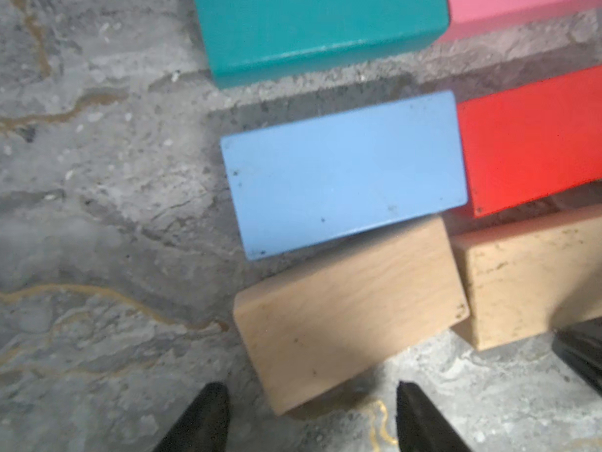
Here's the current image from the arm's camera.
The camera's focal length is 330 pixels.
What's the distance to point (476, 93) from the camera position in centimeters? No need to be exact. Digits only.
10

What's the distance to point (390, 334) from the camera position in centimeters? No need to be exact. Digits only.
9

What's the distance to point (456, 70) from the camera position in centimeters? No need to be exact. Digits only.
10

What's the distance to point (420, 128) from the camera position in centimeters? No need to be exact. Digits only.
8

